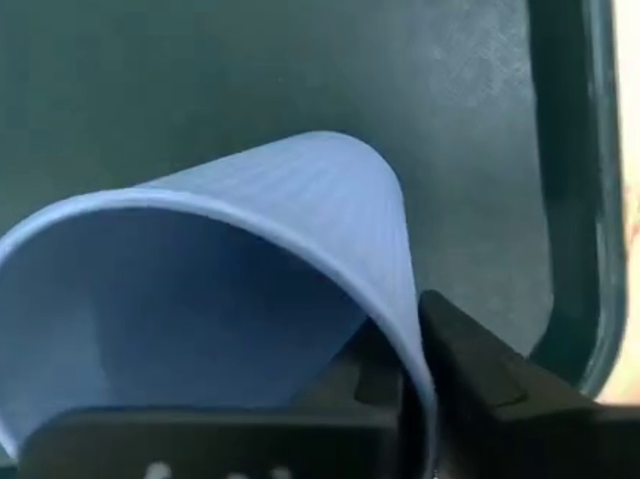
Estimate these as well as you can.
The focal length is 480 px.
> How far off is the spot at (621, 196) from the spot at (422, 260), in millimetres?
75 millimetres
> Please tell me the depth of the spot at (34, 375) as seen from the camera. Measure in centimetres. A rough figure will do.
10 centimetres
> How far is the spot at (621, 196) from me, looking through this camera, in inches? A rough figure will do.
6 inches
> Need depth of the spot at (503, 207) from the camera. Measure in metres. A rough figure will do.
0.18 metres
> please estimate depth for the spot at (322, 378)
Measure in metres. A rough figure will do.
0.07 metres
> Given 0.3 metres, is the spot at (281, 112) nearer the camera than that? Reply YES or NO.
YES
